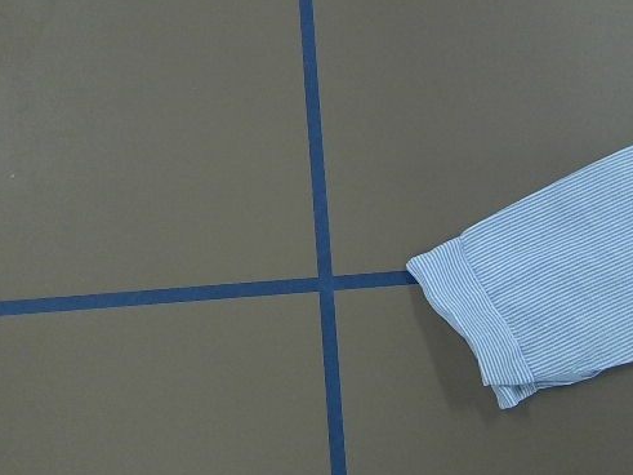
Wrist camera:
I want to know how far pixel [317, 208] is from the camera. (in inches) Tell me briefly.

About 17 inches.

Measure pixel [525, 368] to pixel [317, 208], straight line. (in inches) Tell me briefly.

Close to 7 inches.

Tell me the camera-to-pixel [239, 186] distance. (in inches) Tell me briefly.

17 inches from the camera.

